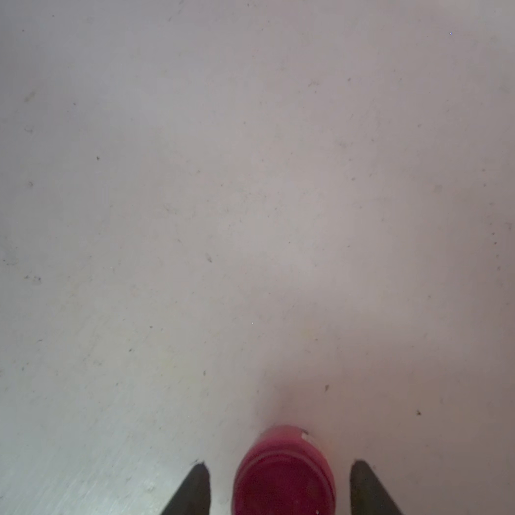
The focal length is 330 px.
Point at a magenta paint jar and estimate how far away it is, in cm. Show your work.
Position in the image: (283, 484)
Opposite edges: (232, 498), (335, 498)
Span in pixels = 335 - 232 = 103 px
Actual span ≈ 2.9 cm
Distance = focal length · actual span / span in pixels = 330 · 2.9 / 103 = 9.3 cm
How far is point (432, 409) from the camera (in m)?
0.127
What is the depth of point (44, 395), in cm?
13.7
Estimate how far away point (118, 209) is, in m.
0.152
